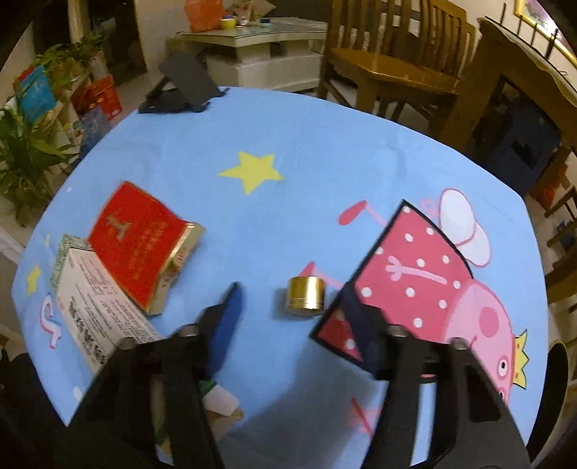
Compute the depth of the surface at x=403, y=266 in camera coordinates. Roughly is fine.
Looks like 13 cm.
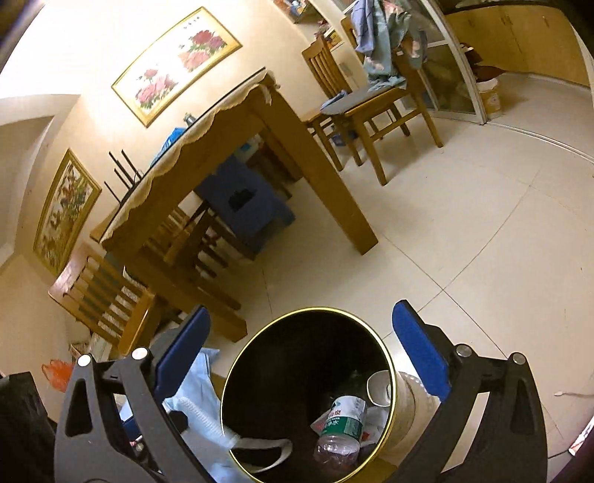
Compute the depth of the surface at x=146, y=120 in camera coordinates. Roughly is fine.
Looks like 161 cm.
